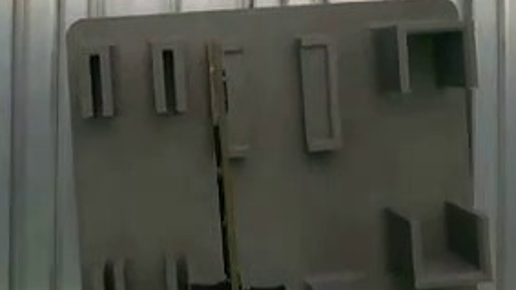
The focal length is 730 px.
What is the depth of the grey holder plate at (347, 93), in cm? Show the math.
Actual size ≈ 20.7 cm
Edges: (79, 206), (472, 181)
Size in pixels = √((472 − 79)² + (206 − 181)²) = 394 px
Depth = focal length × actual size / size in pixels = 730 × 20.7 / 394 = 38.4 cm
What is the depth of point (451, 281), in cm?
34.3
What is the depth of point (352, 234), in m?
0.377
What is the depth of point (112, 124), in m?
0.374
